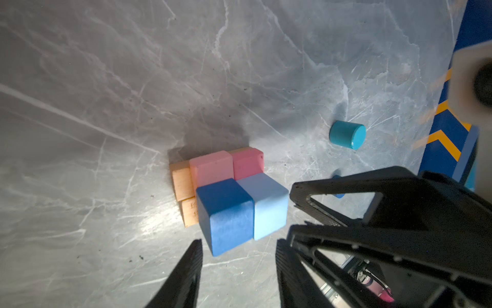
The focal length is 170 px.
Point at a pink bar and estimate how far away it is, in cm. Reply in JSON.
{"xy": [211, 168], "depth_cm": 12.2}
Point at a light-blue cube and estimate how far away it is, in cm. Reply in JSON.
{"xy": [269, 194], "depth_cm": 11.8}
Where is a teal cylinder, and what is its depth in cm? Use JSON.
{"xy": [347, 133], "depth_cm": 21.0}
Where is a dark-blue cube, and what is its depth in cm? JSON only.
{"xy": [224, 202], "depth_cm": 10.6}
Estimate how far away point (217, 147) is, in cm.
15.3
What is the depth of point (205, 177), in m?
0.12
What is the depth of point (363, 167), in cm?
30.9
